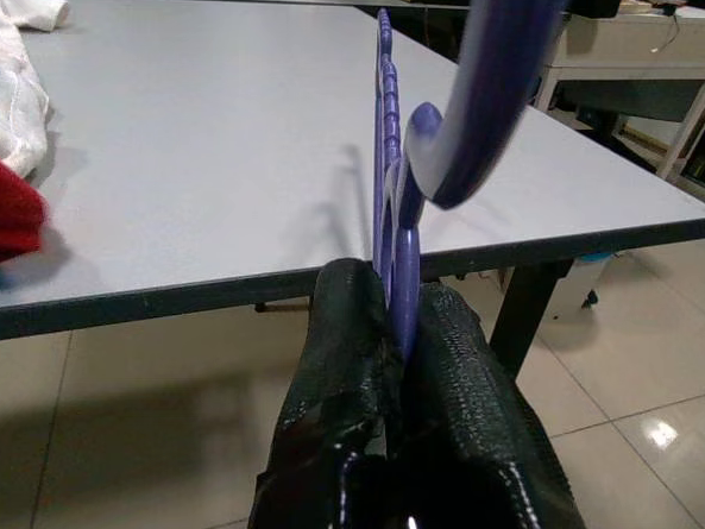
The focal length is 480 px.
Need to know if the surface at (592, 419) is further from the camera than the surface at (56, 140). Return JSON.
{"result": true}
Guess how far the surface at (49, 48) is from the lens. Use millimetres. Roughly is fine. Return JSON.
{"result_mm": 465}
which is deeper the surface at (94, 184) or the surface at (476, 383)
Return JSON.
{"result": "surface at (94, 184)"}
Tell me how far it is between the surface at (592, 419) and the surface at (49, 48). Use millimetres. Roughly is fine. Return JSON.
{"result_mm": 1114}
